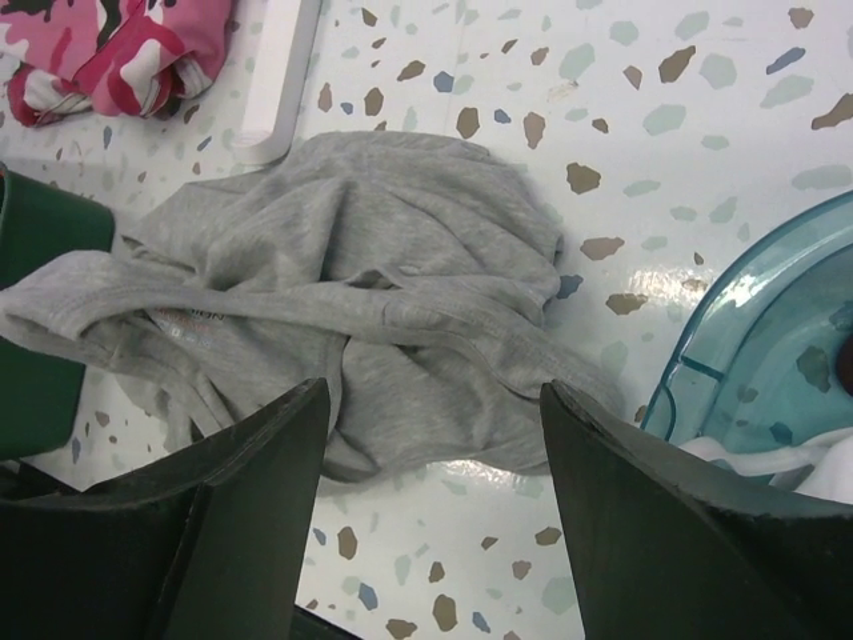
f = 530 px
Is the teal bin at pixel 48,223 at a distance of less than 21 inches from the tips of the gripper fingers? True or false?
True
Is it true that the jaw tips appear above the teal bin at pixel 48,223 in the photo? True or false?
False.
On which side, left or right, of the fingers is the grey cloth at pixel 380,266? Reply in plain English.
Left.
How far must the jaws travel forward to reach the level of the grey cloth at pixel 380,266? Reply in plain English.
Around 4.7 inches to go.
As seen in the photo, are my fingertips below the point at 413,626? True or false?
False.
